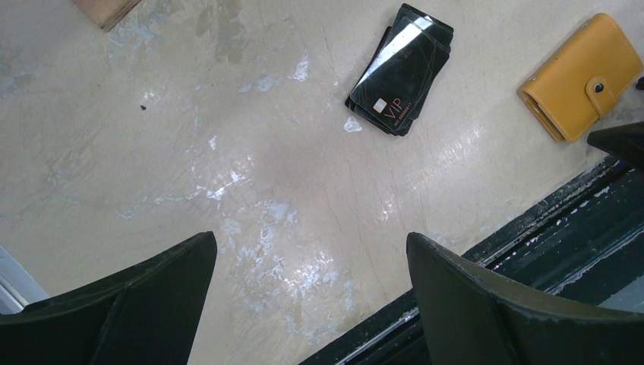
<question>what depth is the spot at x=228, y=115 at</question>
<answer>Somewhere near 12.0 inches.</answer>
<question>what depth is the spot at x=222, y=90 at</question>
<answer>Somewhere near 11.9 inches.</answer>
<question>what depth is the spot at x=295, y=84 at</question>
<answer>Somewhere near 12.1 inches.</answer>
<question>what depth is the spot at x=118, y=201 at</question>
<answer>Somewhere near 12.1 inches.</answer>
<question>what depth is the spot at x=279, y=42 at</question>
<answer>Somewhere near 11.8 inches.</answer>
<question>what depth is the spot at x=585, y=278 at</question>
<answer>Somewhere near 14.0 inches.</answer>
